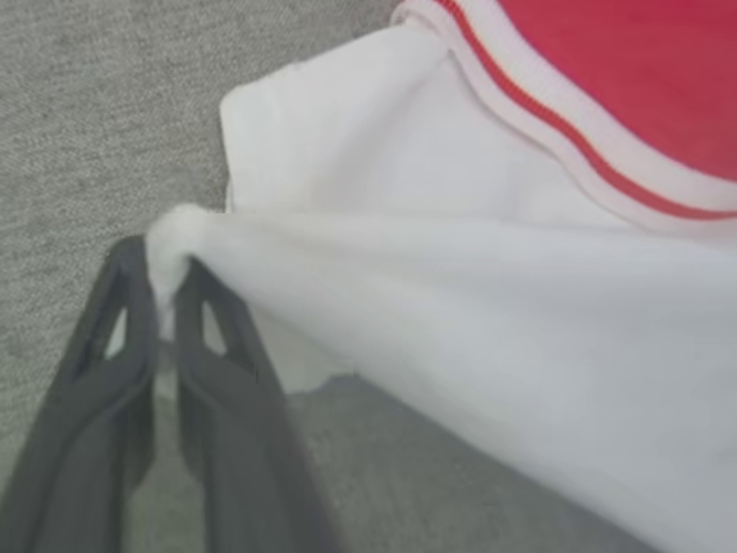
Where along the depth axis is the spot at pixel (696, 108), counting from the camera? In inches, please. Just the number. 6.6
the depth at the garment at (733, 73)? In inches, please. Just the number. 6.8
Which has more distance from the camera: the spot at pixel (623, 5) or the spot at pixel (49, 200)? spot at pixel (623, 5)
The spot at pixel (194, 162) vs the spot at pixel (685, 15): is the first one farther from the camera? nope
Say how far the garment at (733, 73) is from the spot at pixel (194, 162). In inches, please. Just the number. 4.6
